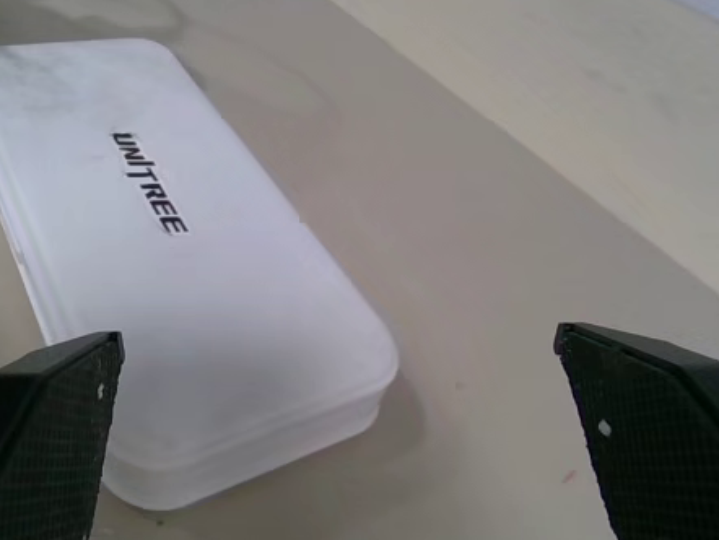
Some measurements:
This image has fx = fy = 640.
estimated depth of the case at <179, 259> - 18 cm.
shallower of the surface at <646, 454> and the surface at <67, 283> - The surface at <646, 454>.
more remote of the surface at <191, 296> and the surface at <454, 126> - The surface at <454, 126>.
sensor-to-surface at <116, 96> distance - 23 cm.
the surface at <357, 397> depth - 16 cm.
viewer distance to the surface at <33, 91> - 22 cm.
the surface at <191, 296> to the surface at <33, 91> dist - 12 cm.
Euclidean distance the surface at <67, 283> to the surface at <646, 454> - 14 cm.
